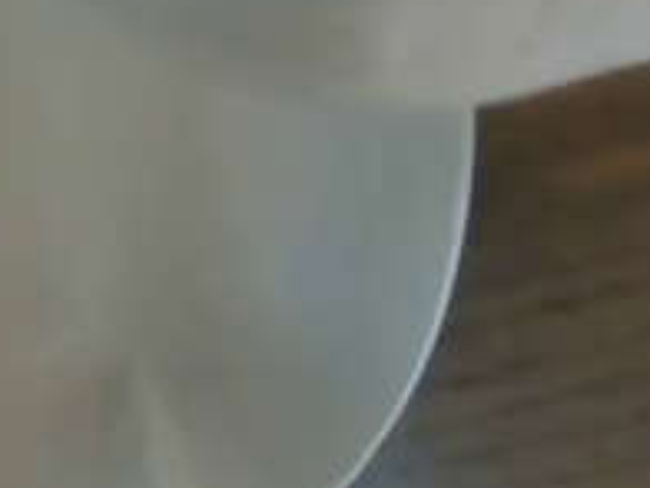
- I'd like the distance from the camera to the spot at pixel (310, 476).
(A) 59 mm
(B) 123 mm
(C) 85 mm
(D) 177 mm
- (C)
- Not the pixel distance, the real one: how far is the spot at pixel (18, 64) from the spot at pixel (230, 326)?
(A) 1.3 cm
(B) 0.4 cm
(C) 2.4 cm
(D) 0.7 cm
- (C)
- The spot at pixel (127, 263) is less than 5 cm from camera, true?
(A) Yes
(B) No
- (B)
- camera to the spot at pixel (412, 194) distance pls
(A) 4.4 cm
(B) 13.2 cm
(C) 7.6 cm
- (C)
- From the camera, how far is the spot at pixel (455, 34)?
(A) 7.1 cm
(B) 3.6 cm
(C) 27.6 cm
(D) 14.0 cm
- (A)
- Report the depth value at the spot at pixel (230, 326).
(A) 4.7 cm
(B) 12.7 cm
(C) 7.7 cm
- (C)
